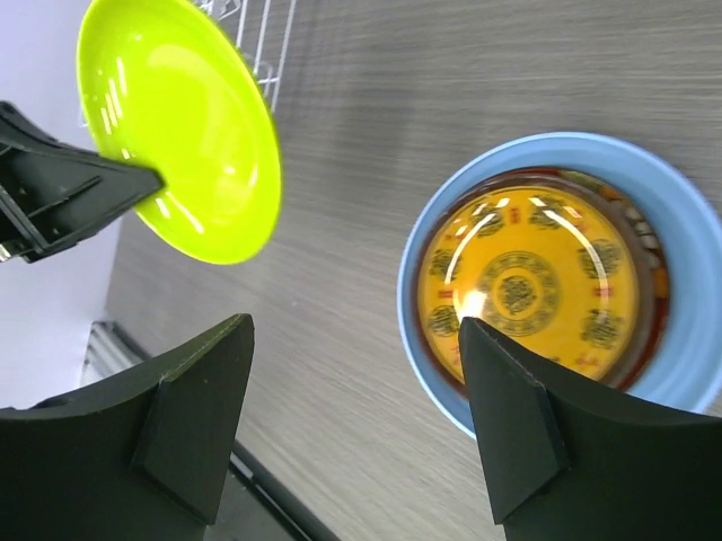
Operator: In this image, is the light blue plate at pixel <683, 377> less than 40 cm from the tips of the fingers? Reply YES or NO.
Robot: YES
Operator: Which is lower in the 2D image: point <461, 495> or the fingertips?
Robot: point <461, 495>
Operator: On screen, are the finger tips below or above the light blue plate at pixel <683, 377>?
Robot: above
